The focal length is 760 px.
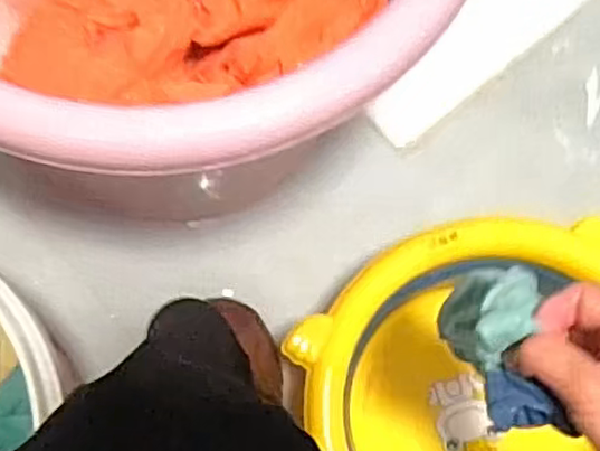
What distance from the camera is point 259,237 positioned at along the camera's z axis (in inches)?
27.85

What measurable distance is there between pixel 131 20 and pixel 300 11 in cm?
10.5

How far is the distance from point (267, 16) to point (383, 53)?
75 mm

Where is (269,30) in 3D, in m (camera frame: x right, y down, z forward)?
(-0.019, -0.108, 0.444)

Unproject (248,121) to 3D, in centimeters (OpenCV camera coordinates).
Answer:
(-2.7, -5.2, 39.4)

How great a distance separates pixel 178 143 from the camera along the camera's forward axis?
392mm

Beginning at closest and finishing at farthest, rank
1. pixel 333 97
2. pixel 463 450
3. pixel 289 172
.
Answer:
pixel 333 97 → pixel 463 450 → pixel 289 172

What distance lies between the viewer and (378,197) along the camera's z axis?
71.8 cm

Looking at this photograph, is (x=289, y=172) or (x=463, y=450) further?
(x=289, y=172)

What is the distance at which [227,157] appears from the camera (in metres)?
0.398

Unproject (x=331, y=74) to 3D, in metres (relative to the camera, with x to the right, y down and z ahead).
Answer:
(0.014, -0.076, 0.406)

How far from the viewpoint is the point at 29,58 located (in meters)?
0.465

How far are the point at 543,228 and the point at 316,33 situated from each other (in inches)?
10.63

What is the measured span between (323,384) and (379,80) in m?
0.243

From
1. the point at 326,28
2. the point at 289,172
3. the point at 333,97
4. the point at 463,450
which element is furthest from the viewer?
the point at 289,172

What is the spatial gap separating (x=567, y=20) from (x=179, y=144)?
50.5 cm

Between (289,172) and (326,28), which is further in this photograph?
(289,172)

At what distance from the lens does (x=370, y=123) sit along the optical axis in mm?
736

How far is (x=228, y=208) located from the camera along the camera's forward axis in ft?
2.371

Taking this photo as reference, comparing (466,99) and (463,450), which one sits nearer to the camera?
(463,450)

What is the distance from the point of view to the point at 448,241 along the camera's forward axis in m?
0.594

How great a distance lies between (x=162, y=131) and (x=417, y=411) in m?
0.386

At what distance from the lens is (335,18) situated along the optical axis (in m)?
0.448
